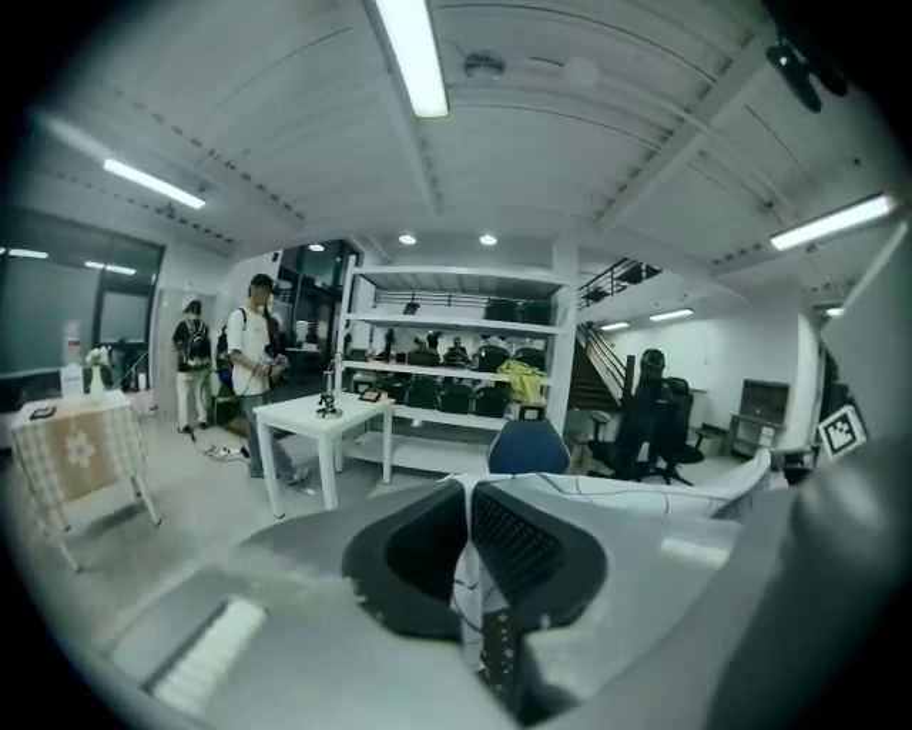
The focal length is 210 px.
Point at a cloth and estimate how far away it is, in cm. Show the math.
Pixel: (523, 377)
Edges: (511, 359), (538, 399)
Apparent size = √((538 − 511)² + (399 − 359)²) = 48 px
True size ≈ 37.8 cm
Distance = focal length × true size ÷ apparent size = 210 × 37.8 ÷ 48 = 165.4 cm
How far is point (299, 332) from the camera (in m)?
4.674
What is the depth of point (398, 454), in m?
1.891
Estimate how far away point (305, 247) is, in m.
4.381
